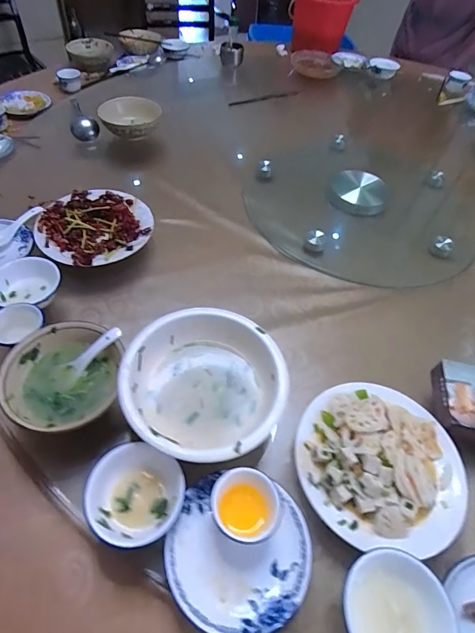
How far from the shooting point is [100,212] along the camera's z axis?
767mm

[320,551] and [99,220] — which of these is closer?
[320,551]

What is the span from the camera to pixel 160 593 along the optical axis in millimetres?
478

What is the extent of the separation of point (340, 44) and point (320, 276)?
1341 mm

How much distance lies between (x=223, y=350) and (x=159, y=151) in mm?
695

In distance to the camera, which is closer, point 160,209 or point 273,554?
point 273,554

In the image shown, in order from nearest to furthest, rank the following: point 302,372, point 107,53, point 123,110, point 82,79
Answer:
point 302,372
point 123,110
point 82,79
point 107,53

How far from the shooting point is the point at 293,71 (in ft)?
4.645

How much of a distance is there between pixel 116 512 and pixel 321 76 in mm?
1521

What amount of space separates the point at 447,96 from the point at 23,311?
5.020ft

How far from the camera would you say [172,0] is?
2.113m

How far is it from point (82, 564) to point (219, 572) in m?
0.172

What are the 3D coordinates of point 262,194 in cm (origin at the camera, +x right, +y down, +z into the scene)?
(6.5, -32.5, 102.2)

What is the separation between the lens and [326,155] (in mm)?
1125

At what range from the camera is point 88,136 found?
97.4 cm

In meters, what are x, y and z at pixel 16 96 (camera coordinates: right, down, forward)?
(-0.659, -0.657, 1.119)

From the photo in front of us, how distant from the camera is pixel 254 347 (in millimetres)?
571

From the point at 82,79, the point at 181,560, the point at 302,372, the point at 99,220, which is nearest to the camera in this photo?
the point at 181,560

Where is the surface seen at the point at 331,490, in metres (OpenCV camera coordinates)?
(0.116, 0.215, 0.507)

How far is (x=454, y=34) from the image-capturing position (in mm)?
1594

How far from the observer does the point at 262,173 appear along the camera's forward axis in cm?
98.6

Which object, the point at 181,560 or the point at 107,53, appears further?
the point at 107,53

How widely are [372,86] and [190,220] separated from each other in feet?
3.564
